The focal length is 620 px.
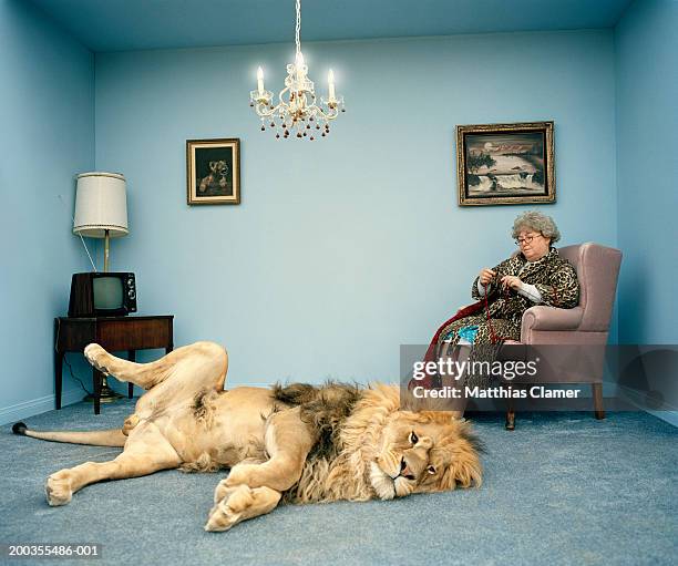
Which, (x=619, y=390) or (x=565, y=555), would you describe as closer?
(x=565, y=555)

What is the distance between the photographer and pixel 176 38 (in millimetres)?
4457

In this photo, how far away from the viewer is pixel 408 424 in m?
1.86

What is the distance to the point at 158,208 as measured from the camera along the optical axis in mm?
4641

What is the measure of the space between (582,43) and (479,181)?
1.21m

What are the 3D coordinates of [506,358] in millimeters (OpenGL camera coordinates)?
(904, -406, -3336)

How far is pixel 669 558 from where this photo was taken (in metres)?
1.49

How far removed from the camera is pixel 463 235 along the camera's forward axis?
4.43 meters

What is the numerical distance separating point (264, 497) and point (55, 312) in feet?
9.34

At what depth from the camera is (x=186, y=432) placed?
2178 mm

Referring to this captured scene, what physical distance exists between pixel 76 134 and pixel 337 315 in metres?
2.26

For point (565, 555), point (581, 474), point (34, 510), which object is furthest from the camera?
point (581, 474)

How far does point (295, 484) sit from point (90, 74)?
393 centimetres

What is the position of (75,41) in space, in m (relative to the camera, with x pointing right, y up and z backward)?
(-1.89, 1.73, -4.45)

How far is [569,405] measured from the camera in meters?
3.84

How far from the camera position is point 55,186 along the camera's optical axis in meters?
4.09

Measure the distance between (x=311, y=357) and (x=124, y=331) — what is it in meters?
1.33

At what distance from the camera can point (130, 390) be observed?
4418mm

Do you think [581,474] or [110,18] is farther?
[110,18]

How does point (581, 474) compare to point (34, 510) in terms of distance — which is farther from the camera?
point (581, 474)

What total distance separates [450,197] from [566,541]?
312 cm

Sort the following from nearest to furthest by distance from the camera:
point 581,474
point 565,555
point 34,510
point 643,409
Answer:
point 565,555, point 34,510, point 581,474, point 643,409

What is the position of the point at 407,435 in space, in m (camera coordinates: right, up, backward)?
(0.20, -0.45, -1.80)
